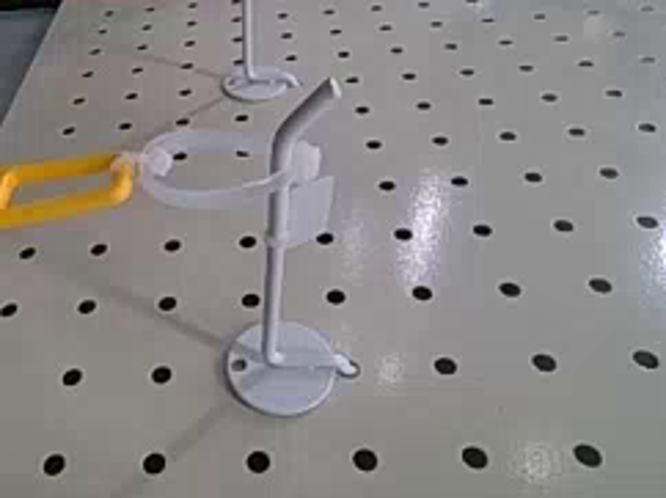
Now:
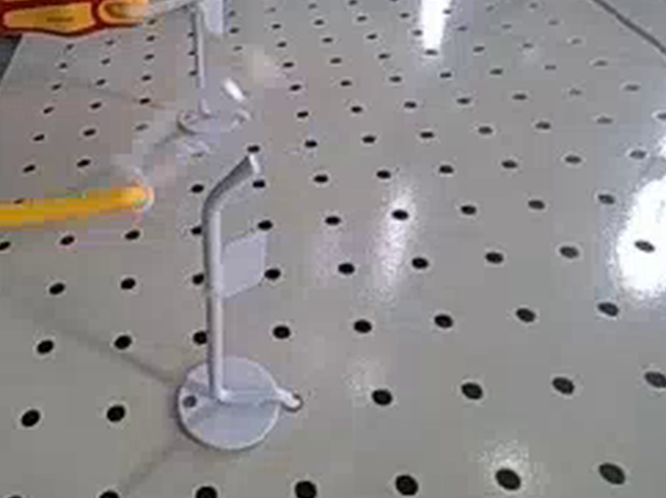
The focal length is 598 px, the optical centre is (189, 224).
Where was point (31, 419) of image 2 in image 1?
[73, 378]
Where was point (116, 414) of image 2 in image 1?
[162, 375]
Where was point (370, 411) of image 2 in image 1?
[432, 380]
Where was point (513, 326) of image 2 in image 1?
[586, 296]
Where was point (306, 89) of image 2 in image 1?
[355, 56]
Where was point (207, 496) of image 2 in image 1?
[260, 461]
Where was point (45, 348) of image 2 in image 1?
[86, 307]
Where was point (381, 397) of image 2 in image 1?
[444, 366]
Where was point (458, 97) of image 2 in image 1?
[519, 64]
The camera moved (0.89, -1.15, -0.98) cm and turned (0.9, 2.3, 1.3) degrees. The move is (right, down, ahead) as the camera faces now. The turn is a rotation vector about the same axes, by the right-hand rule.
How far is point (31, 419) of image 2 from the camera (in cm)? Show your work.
Match in image 1: (73, 378)
Lens distortion: small
Without the rotation = (73, 378) rotated by (-0.9, -2.3, -1.3) degrees = (51, 392)
Shift in y = 392 - 419 = -27 px
Pixels from centre = 392 - 224 = 168 px
Depth = (focal length * move down - pixels from centre * move ahead) / shift = (598 * (-1.15) - 168 * (-0.98)) / (-27) = (-687.7 - (-164.64)) / (-27) = -523.06 / (-27) = 19.4 cm
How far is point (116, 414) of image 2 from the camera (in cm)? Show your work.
Match in image 1: (162, 375)
Lens distortion: small
Without the rotation = (162, 375) rotated by (-0.9, -2.3, -1.3) degrees = (141, 386)
Shift in y = 386 - 414 = -28 px
Pixels from centre = 386 - 224 = 162 px
Depth = (focal length * move down - pixels from centre * move ahead) / shift = (598 * (-1.15) - 162 * (-0.98)) / (-28) = (-687.7 - (-158.76)) / (-28) = -528.94 / (-28) = 18.9 cm
